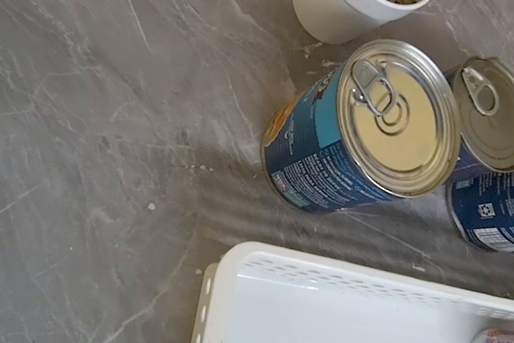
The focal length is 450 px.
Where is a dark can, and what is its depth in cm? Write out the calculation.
Pixel: (494, 103)
Endpoints: (490, 58), (492, 171)
Apparent size = sqrt((492 - 490)^2 + (171 - 58)^2) = 113 px
Physical size ≈ 7.2 cm
Distance = focal length * physical size / apparent size = 450 * 7.2 / 113 = 28.7 cm
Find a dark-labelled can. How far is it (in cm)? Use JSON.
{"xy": [364, 143], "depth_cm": 24.3}
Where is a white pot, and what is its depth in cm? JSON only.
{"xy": [341, 11], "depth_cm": 32.5}
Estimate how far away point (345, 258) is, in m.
0.345
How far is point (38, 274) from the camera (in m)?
0.257
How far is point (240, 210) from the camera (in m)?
0.317
